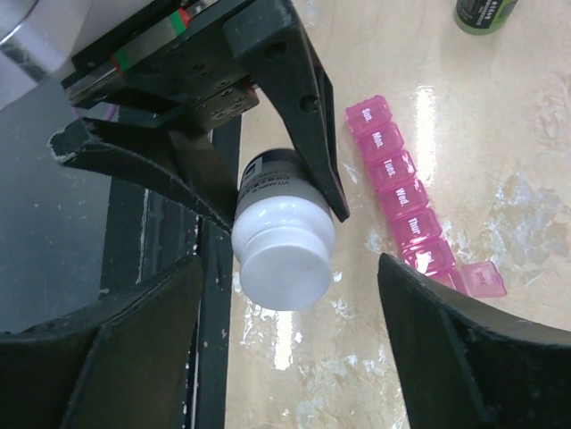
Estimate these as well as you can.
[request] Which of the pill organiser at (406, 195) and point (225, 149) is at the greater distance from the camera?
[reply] point (225, 149)
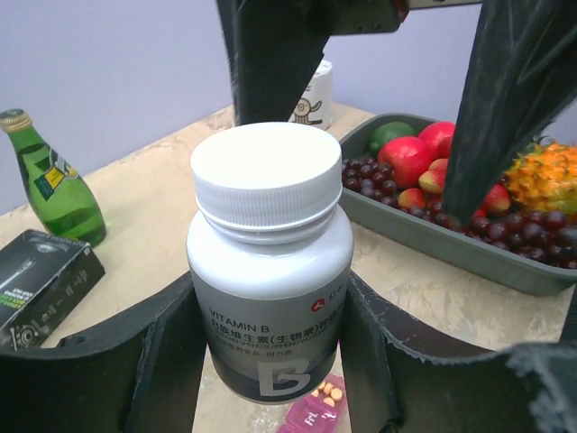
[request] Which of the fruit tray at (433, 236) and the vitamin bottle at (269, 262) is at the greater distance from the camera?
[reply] fruit tray
